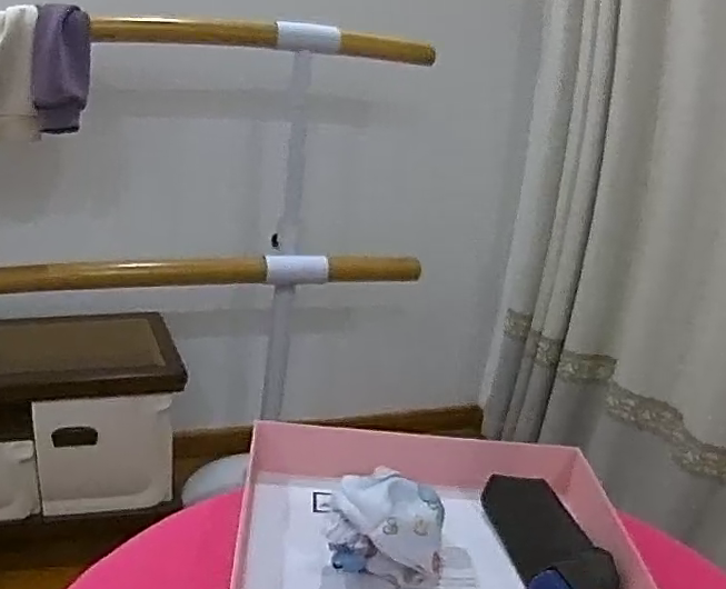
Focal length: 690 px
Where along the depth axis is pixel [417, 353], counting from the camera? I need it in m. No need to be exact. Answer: 2.36 m
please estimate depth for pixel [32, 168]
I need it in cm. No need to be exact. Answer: 165 cm
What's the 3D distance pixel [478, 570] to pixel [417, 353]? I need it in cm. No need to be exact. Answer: 182 cm
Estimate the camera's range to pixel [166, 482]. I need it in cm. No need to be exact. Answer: 171 cm
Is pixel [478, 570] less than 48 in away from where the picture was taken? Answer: yes
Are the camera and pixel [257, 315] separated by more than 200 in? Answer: no
